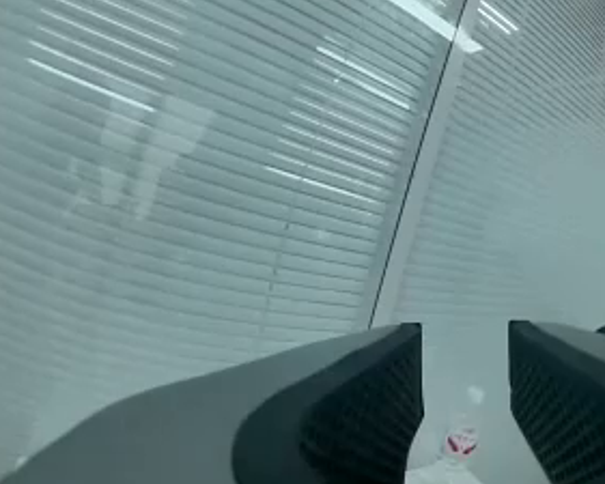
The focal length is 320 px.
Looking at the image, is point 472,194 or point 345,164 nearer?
point 345,164

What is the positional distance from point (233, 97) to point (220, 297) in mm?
273

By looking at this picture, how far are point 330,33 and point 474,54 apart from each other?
0.955 ft

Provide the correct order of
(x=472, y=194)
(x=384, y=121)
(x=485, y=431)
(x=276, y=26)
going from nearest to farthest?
(x=276, y=26) < (x=384, y=121) < (x=472, y=194) < (x=485, y=431)

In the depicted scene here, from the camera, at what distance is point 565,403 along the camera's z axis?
5.6 cm

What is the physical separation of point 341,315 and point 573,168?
67.5cm

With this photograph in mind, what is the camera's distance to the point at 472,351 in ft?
2.102

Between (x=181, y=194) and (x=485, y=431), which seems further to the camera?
(x=485, y=431)

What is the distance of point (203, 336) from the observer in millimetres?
509

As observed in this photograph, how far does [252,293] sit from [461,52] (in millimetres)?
538

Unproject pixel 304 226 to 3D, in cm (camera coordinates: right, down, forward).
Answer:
(0.3, -2.2, 50.7)

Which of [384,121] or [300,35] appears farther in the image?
[384,121]

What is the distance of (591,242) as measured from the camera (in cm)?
67.8

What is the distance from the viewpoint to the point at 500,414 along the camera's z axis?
71.4cm

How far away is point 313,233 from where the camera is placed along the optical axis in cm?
51.2

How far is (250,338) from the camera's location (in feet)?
1.731

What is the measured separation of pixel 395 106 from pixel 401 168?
10.6cm

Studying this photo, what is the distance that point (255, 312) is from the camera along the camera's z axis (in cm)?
52.0

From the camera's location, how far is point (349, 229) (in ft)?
1.717

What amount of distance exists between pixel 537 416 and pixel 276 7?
52.5 cm

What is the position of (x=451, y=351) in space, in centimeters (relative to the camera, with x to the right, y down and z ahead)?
(28.3, 23.9, 62.5)

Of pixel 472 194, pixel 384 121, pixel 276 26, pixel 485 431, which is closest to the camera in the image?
pixel 276 26

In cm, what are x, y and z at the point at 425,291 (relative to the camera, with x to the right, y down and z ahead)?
(21.6, 9.8, 58.0)
